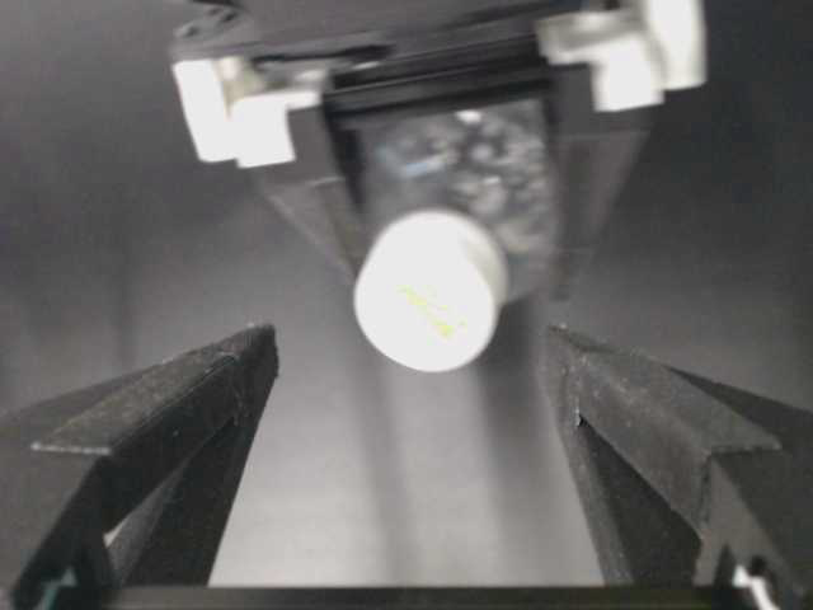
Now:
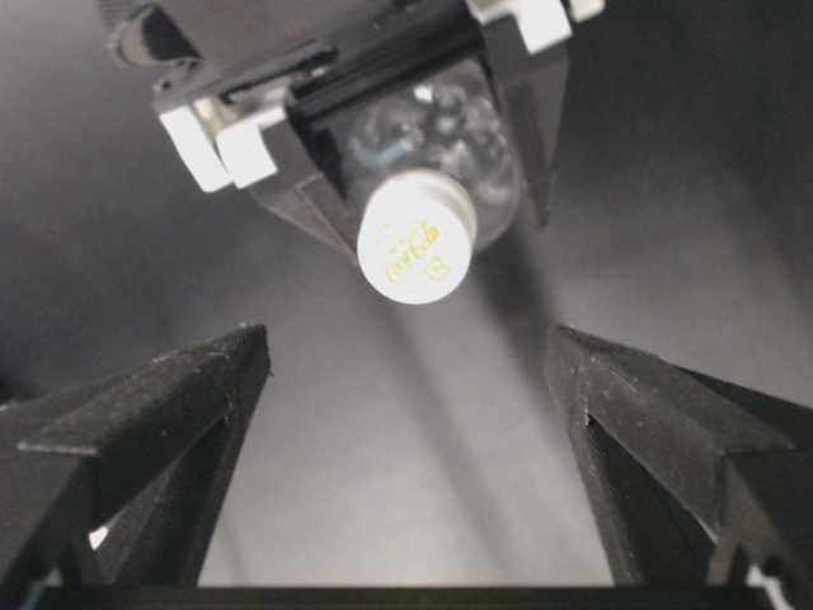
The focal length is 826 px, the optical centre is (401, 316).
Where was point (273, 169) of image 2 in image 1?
[288, 158]
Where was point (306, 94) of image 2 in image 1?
[346, 86]
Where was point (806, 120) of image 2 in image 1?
out of view
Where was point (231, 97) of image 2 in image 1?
[263, 64]
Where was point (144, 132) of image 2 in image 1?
[157, 67]
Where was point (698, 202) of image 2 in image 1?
[719, 306]
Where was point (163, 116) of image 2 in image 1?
[178, 64]
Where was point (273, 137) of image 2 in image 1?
[298, 123]
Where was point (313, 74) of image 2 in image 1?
[359, 65]
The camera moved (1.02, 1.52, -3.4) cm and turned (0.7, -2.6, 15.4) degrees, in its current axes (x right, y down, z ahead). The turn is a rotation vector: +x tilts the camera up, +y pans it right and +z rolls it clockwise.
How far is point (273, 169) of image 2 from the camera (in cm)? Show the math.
In image 1: (288, 158)
Lens distortion: small
Without the rotation = (288, 158) rotated by (-0.7, 2.6, -15.4) degrees = (290, 200)
Disparity in y = 200 - 169 = 31 px
Pixels from centre = 200 - 316 = -116 px
Depth = (focal length * move down - pixels from centre * move ahead) / disparity = (826 * 1.52 - (-116) * (-3.4)) / 31 = (1255.52 - 394.4) / 31 = 861.12 / 31 = 27.8 cm
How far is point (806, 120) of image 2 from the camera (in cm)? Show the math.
In image 1: out of view, so can't triangulate
Estimated depth ≈ 37.7 cm
